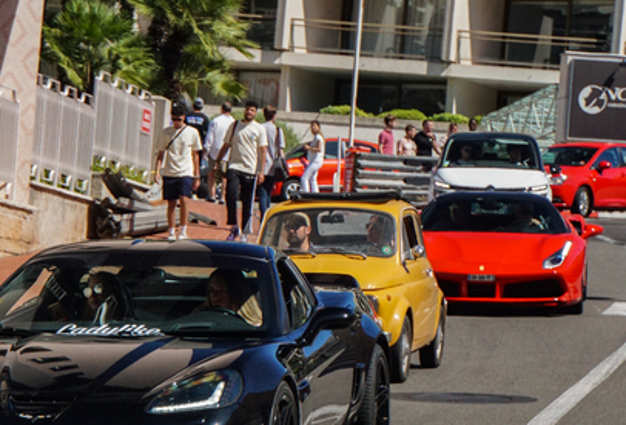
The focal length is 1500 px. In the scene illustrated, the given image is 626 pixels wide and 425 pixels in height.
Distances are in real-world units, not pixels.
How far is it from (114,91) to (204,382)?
2117cm

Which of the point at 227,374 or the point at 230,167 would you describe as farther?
the point at 230,167

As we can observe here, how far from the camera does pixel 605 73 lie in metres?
39.4

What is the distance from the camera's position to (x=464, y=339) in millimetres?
15001

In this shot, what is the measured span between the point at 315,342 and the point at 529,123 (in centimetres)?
4399

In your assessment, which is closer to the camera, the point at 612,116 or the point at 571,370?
the point at 571,370

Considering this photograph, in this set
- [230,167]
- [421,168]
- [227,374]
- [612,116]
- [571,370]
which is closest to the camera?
[227,374]

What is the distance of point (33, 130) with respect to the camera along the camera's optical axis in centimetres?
2282

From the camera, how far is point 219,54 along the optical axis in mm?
40073

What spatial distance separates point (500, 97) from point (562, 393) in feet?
158

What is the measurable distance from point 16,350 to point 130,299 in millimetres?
888

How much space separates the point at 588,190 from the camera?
32059 millimetres

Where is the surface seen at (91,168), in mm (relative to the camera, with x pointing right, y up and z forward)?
(-3739, 745, 25255)

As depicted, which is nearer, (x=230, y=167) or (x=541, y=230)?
(x=541, y=230)

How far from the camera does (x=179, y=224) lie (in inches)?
856

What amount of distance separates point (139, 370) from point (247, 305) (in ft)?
3.63

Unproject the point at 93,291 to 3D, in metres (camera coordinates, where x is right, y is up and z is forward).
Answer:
(-1.08, -0.39, 7.36)

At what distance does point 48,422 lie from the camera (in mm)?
5992

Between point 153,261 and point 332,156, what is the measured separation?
98.1 feet

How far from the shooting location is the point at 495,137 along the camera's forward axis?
88.0 ft

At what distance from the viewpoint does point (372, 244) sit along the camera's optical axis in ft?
42.4

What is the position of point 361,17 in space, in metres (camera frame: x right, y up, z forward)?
(1.71, 6.88, 53.26)

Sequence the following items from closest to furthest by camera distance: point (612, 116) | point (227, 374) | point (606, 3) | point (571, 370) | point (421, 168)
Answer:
point (227, 374) < point (571, 370) < point (421, 168) < point (612, 116) < point (606, 3)
